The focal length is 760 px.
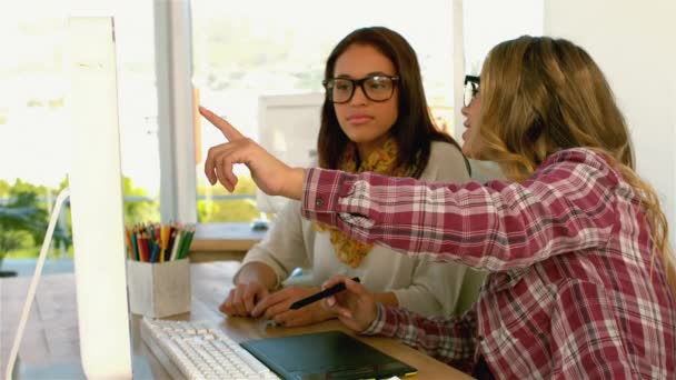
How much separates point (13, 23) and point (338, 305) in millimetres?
3794

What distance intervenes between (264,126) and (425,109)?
1151 millimetres

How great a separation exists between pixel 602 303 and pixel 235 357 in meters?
0.53

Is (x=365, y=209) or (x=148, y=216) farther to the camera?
(x=148, y=216)

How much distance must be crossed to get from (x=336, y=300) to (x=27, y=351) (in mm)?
555

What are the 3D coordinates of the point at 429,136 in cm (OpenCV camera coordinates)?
(22, -13, 179)

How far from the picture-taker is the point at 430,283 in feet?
5.25

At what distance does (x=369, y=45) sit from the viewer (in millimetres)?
1759

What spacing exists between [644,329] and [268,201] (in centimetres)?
187

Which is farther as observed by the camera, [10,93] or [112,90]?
[10,93]

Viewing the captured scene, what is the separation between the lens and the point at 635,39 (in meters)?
2.44

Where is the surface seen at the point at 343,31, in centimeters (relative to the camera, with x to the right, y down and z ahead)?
(3, -86, 409)

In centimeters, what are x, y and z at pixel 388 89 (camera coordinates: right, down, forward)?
(12, -23, 172)

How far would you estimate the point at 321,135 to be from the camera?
75.0 inches

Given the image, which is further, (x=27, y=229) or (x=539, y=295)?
(x=27, y=229)

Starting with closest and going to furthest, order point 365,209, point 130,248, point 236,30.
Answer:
point 365,209 → point 130,248 → point 236,30

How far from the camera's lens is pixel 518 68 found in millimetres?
1184

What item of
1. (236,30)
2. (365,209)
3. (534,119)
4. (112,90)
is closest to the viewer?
(112,90)

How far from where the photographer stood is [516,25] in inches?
125

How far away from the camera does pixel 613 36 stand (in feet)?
8.31

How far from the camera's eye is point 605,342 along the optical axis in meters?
1.02

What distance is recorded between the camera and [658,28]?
2.35 m

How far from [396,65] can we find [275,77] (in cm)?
251
